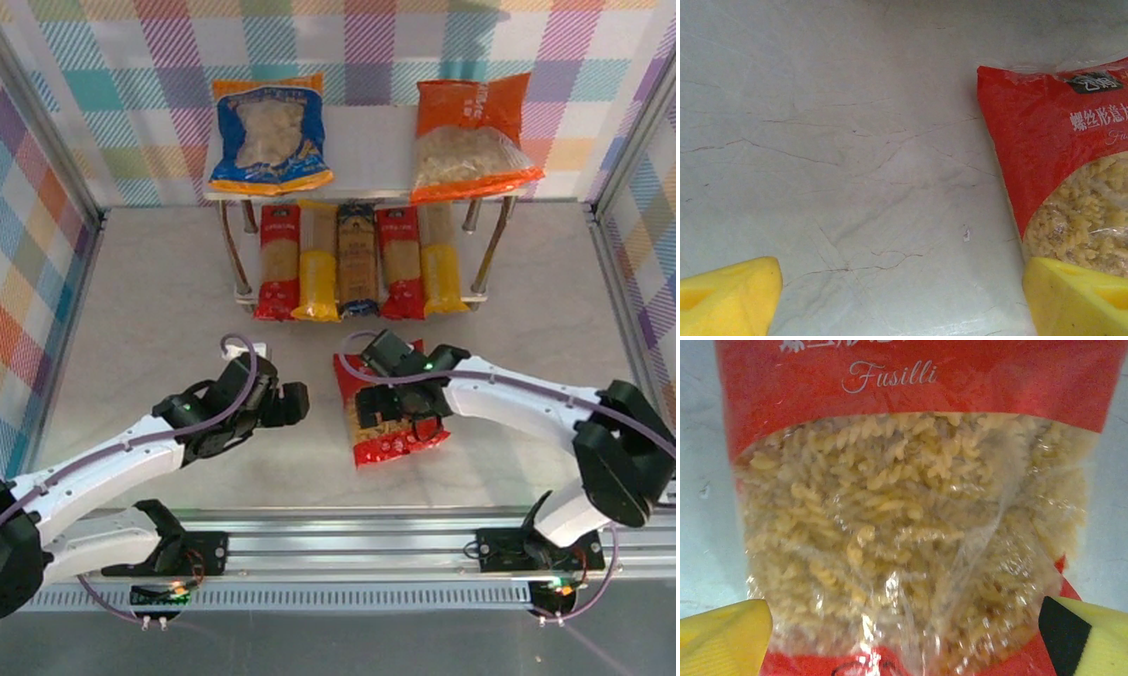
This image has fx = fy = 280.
Prompt: Okay, the spot at pixel (1084,21) versus the spot at pixel (1011,321): which one's closer to the camera? Answer in a sentence.
Response: Measured from the camera, the closer of the spot at pixel (1084,21) and the spot at pixel (1011,321) is the spot at pixel (1011,321).

Prompt: how far the spot at pixel (848,221) from the red bag seen at (1058,161)
Answer in a sentence.
Response: Taking depth into account, the spot at pixel (848,221) and the red bag seen at (1058,161) are 145 mm apart.

Prompt: Given the spot at pixel (1089,29) and the spot at pixel (848,221), return the one farther from the camera. Answer in a sentence.
Response: Of the spot at pixel (1089,29) and the spot at pixel (848,221), the more distant from the viewpoint is the spot at pixel (1089,29).

Prompt: Next: the spot at pixel (922,108) or the spot at pixel (775,324), which is closer to the camera? Answer in a sentence.
Response: Comparing the spot at pixel (922,108) with the spot at pixel (775,324), the nearer to the camera is the spot at pixel (775,324).

Prompt: Quick one: depth of the red bag seen at (1058,161)? Answer in a sentence.
Response: Along the camera's viewing axis, the red bag seen at (1058,161) is 183 mm out.

